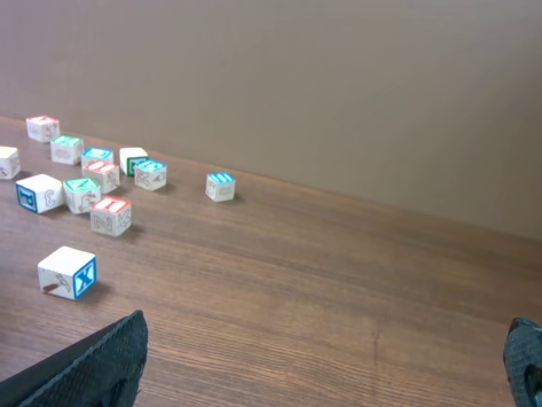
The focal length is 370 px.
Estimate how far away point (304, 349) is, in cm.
32.3
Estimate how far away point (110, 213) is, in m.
0.388
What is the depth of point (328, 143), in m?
0.614
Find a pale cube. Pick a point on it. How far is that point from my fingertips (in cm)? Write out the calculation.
Where the fingertips would meet: at (325, 336), depth ≈ 9.5 cm
Pale cube: at (69, 268), depth ≈ 30.4 cm
Forward = object depth - fingertip depth = 30.4 - 9.5 = 20.9 cm
Right of the fingertips ≈ -21.2 cm
Down from the fingertips ≈ 2.2 cm
Distance = √(forward² + right² + down²) = √(20.9² + (-21.2)² + 2.2²) = 29.9 cm
